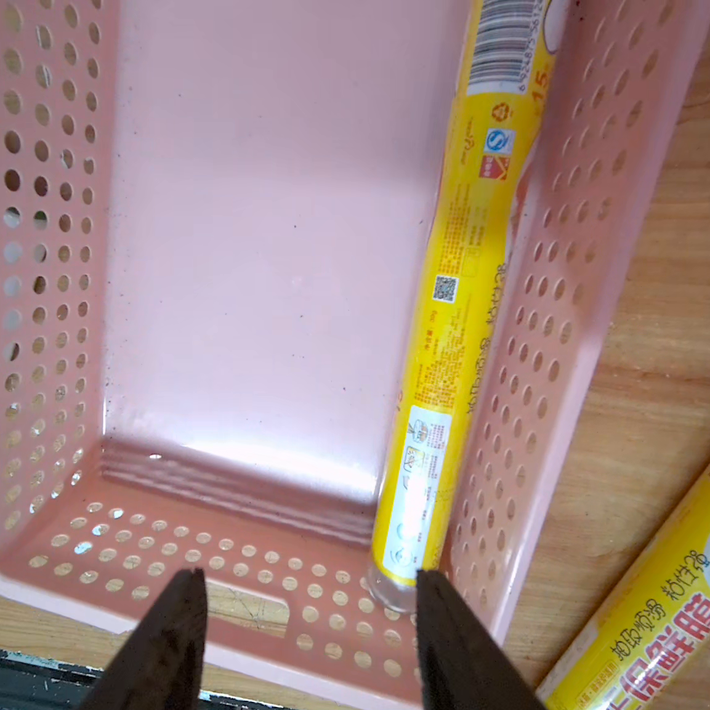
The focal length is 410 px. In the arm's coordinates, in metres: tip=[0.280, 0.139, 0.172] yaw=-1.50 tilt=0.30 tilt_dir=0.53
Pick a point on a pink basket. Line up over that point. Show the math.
Pink basket: at (205, 149)
Where the gripper would land: (359, 400)
Error right in the picture: about -0.089 m
Error up in the picture: about 0.134 m
Picture right, in the arm's axes = (cos(yaw), sin(yaw)) = (cos(-1.50), sin(-1.50)) = (0.071, -0.997)
Picture up, in the arm's axes = (-sin(yaw), cos(yaw)) = (0.997, 0.071)
Move = error right * picture right + error up * picture up = -0.089 * (0.071, -0.997) + 0.134 * (0.997, 0.071) = (0.127, 0.098) m
New position = tip + move = (0.280, 0.139) + (0.127, 0.098) = (0.407, 0.237) m
Distance to move = sqrt(0.127^2 + 0.098^2) = 0.160 m
Lined up to begin with (within 0.02 m)? 0.160 >= 0.02, so no
